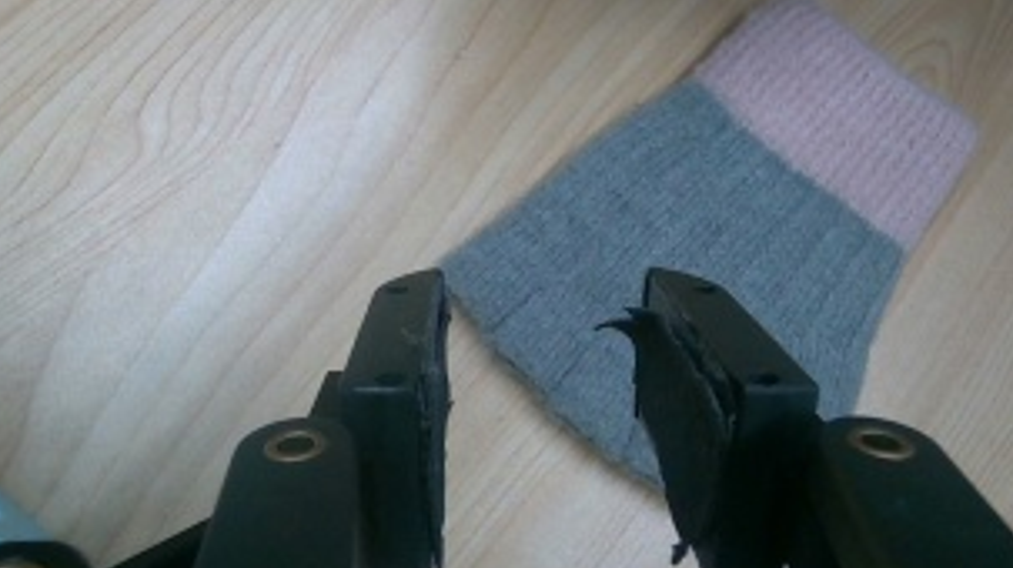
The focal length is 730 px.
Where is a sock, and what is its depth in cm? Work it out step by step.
Location: (767, 182)
Endpoints: (635, 116), (857, 392)
Size in the image = √((857 - 635)² + (392 - 116)²) = 354 px
True size ≈ 10.3 cm
Distance = focal length × true size / size in the image = 730 × 10.3 / 354 = 21.2 cm
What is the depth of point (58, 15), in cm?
20.4
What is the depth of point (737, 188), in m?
0.21
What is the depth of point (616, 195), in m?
0.21
